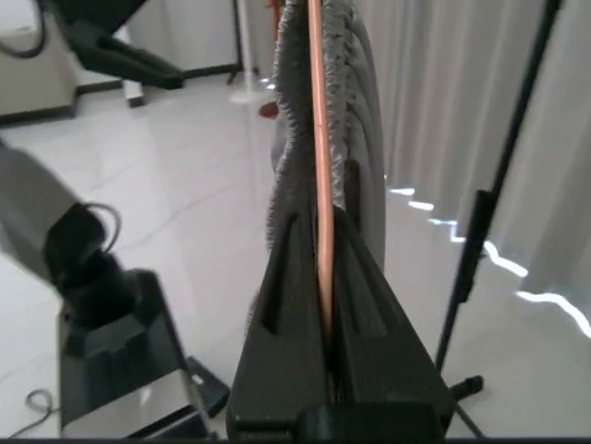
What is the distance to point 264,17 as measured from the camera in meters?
3.18

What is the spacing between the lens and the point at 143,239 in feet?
6.12

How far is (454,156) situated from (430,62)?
0.41 meters

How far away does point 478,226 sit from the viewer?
80.6 cm

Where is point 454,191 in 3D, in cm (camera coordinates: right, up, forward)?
(72.6, 13.8, 183.0)

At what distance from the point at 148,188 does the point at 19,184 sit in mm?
1940

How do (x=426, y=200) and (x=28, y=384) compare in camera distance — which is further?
(x=426, y=200)

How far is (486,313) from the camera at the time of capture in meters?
1.47

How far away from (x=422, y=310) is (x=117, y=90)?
360.4 cm

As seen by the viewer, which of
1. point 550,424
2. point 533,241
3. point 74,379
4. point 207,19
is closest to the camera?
point 74,379

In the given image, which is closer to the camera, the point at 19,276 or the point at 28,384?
the point at 28,384

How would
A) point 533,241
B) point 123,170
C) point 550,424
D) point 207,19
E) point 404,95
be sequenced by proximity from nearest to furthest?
point 550,424 → point 533,241 → point 404,95 → point 123,170 → point 207,19

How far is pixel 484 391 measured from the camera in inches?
48.21

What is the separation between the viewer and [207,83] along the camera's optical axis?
3.93m

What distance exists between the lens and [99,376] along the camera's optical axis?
471 mm

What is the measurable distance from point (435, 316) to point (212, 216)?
3.746 feet

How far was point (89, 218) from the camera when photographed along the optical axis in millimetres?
472

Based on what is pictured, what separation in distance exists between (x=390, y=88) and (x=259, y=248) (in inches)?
39.91

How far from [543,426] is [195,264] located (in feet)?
4.38

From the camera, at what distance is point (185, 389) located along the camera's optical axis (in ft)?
1.43

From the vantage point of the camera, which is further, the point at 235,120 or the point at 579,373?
the point at 235,120

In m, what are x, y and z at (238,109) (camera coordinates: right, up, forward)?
(-0.477, 0.934, 3.270)

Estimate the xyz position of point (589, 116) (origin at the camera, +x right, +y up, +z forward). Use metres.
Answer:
(0.876, 0.315, 1.198)
